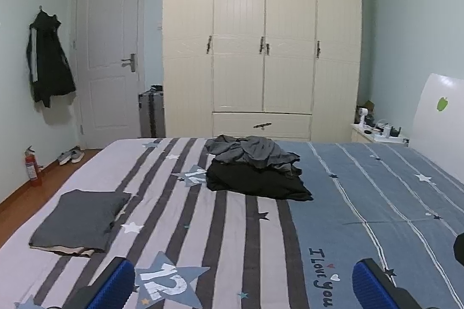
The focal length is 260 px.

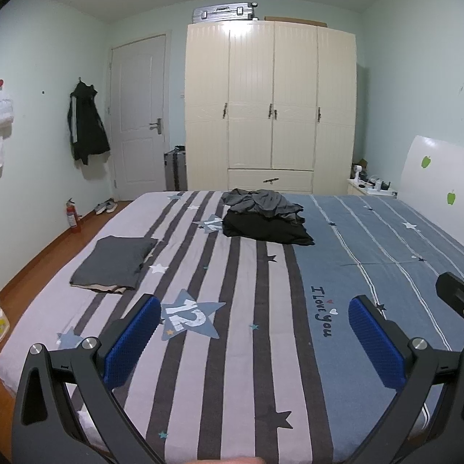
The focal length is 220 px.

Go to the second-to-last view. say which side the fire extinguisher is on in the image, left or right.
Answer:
left
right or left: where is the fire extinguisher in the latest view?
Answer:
left
